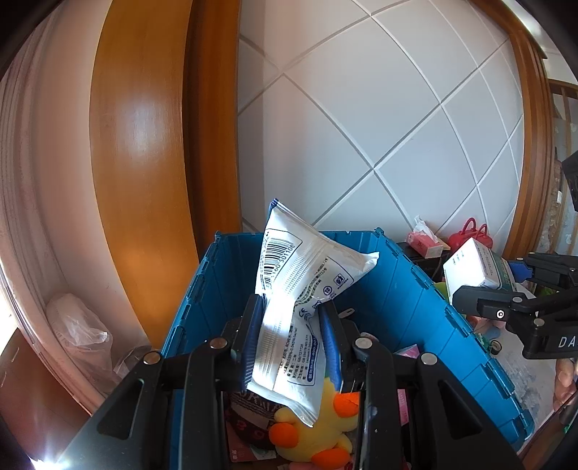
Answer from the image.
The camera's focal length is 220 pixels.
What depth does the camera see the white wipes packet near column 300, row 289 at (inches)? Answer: roughly 3.9 inches
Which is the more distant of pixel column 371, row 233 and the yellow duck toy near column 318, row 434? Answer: pixel column 371, row 233
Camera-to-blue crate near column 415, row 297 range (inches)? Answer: roughly 13.8 inches
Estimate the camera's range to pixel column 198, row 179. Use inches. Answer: roughly 20.5 inches
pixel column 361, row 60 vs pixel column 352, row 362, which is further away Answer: pixel column 361, row 60
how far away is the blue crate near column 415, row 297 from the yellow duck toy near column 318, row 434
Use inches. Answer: roughly 11.2 inches
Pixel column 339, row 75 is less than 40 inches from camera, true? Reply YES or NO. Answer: YES
